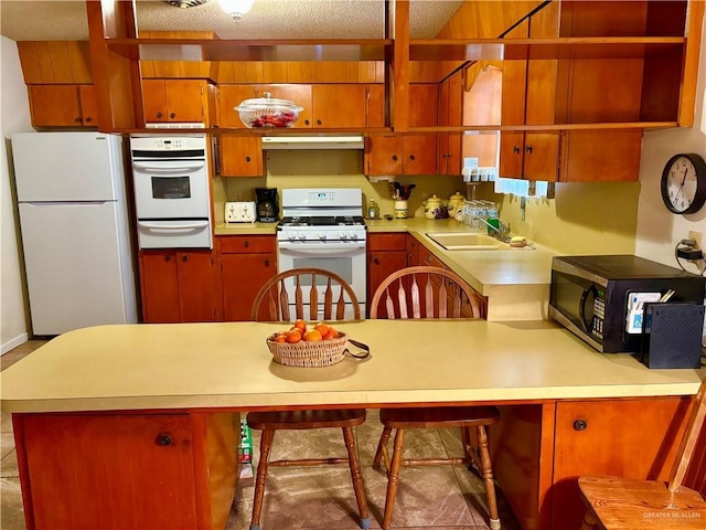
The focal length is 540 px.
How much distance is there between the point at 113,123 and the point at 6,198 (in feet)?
9.71

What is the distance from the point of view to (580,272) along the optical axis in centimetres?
185

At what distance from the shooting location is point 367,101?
4551mm

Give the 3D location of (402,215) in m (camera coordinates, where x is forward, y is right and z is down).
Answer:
(4.93, 0.45, -0.45)

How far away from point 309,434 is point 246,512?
0.67m

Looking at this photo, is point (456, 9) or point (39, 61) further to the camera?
point (39, 61)

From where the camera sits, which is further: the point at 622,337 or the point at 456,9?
the point at 456,9

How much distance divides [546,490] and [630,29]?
1705mm

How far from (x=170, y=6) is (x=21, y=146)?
1630 millimetres

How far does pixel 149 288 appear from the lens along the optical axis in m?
4.44

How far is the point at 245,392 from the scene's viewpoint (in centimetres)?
146

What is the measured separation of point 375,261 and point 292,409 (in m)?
3.01

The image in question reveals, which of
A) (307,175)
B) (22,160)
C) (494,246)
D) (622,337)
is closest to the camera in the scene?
(622,337)

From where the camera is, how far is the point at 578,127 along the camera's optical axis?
1.86m

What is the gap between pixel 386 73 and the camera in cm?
192

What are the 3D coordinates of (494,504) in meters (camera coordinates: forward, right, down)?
(1.95, 0.51, 0.86)

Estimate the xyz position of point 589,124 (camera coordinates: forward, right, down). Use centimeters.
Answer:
(190, 83, -50)

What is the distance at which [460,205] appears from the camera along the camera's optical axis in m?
4.71

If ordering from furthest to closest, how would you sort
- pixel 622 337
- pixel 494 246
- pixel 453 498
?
pixel 494 246
pixel 453 498
pixel 622 337

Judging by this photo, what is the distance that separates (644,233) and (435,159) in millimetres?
2693

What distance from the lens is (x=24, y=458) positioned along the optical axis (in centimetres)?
150

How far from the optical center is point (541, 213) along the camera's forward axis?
3.23 m

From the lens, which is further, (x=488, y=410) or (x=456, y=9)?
(x=456, y=9)
